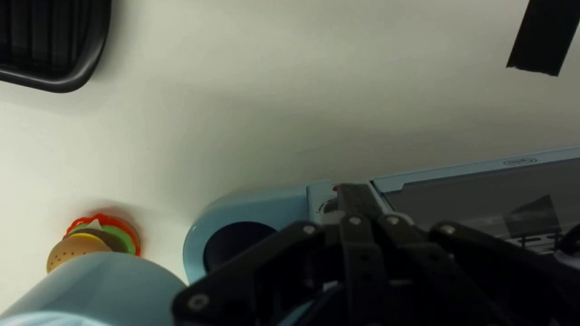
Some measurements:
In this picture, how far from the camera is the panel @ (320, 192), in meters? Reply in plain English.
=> Approximately 0.298m.
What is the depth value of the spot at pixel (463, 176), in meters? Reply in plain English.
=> 0.276m, roughly.
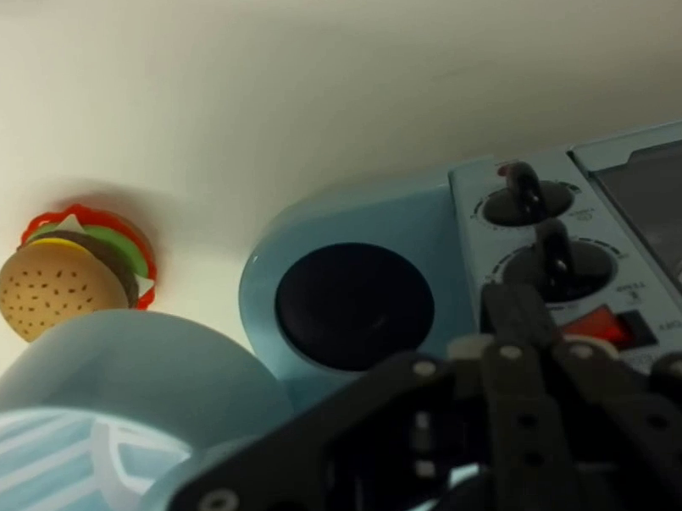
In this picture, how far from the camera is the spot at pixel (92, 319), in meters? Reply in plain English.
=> Approximately 0.220m.
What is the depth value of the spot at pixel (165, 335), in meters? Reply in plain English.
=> 0.213m, roughly.
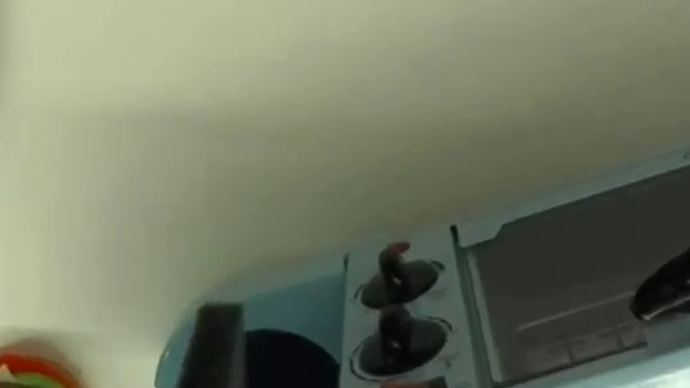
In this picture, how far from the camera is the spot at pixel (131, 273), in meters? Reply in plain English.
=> Approximately 0.525m.
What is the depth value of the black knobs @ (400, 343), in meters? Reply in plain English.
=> 0.375m, roughly.
